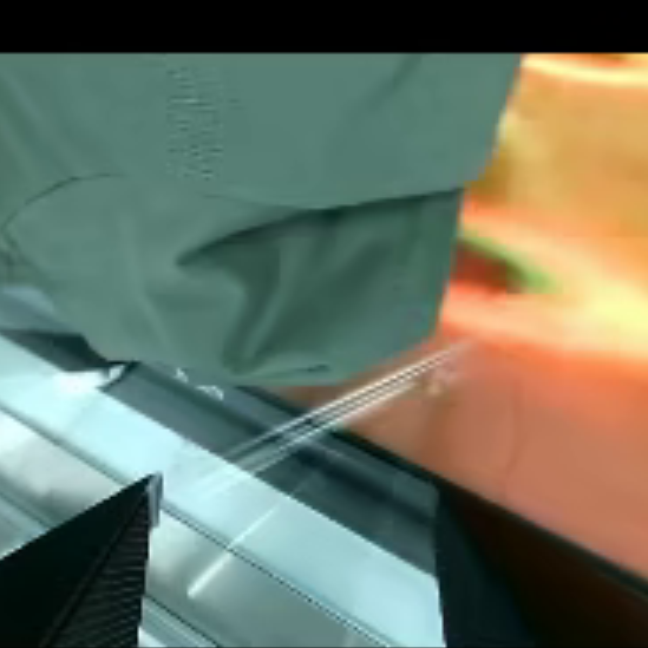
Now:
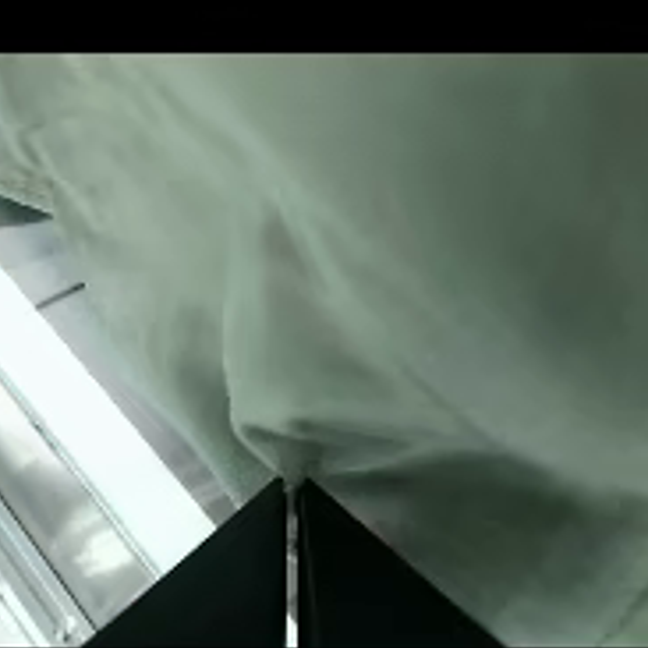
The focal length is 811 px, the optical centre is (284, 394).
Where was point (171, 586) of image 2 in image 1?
on the gripper
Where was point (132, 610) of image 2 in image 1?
on the gripper
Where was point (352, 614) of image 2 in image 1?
on the gripper
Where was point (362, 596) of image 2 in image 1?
on the gripper
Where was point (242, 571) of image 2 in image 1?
on the gripper
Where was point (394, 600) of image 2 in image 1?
on the gripper
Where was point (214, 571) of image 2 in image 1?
on the gripper
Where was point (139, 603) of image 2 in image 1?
on the gripper
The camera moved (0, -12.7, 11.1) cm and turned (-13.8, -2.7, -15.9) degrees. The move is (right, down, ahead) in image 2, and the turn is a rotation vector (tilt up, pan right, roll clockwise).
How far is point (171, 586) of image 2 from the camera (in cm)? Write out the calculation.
Match in image 1: it moves with the camera, so can't triangulate
Depth by eye ≈ 11.6 cm
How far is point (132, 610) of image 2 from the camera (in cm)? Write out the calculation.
Match in image 1: it moves with the camera, so can't triangulate
Depth by eye ≈ 10.9 cm
